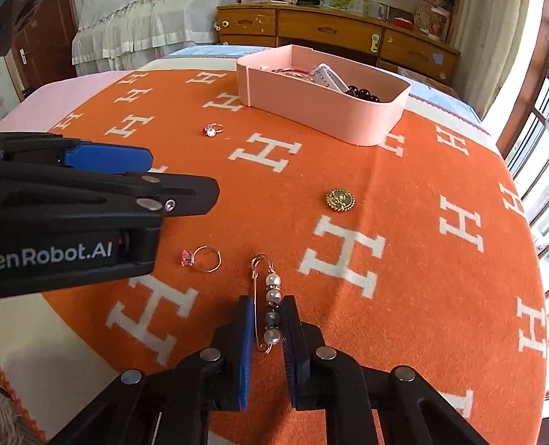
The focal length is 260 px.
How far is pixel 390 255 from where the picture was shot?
5.83 inches

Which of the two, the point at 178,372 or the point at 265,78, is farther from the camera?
the point at 265,78

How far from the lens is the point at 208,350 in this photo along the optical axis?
0.074m

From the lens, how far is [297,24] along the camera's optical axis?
947 millimetres

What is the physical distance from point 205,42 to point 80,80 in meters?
0.714

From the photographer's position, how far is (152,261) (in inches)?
2.40

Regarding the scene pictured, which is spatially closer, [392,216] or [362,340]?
[362,340]

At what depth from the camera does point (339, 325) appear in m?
0.121

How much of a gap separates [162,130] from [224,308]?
198 millimetres

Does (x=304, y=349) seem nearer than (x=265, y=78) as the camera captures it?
Yes

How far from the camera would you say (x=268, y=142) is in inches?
8.53

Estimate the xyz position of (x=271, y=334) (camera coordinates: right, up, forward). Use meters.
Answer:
(-0.001, -0.051, 0.110)

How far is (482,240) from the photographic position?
15.8 cm

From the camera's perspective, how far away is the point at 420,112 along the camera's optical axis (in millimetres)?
290

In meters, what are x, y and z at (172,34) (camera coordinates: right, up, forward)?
(-0.557, 1.084, 1.088)

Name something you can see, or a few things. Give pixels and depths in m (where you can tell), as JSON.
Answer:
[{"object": "pink box", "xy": [337, 110], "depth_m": 0.204}, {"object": "pearl safety-pin brooch", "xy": [272, 302], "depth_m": 0.124}, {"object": "red-stone ring", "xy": [212, 129]}, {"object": "pink-stone ring", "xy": [201, 259]}, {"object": "gold round brooch", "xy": [340, 200], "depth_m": 0.171}, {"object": "lace-covered bed", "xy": [144, 9]}]

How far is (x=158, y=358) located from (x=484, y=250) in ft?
0.769

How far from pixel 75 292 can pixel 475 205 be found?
0.323 m
